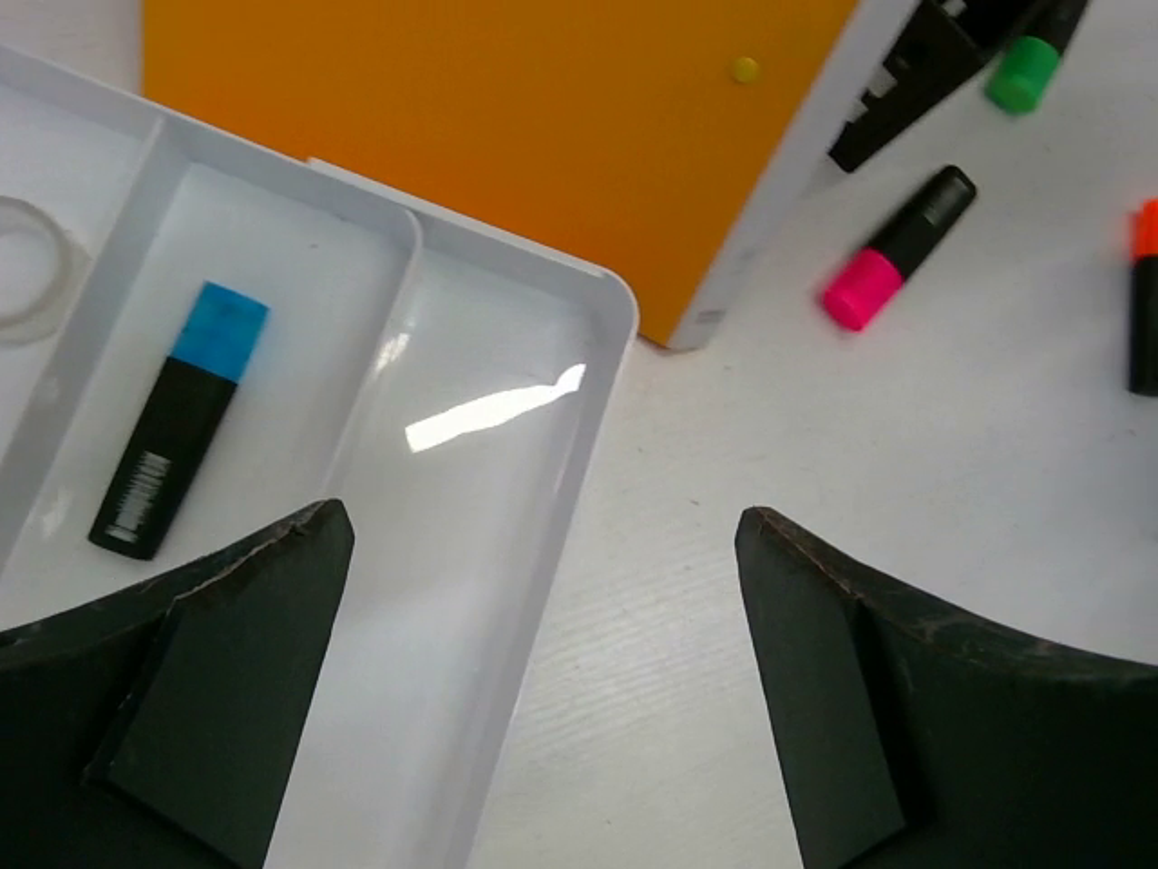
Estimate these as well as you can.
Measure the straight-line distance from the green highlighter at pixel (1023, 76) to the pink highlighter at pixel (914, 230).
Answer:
Looks like 11 cm.
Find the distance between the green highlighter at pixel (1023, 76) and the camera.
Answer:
Around 36 cm.
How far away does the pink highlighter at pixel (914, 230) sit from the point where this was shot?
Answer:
It's about 34 cm away.
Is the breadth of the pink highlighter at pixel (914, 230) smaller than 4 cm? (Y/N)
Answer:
Y
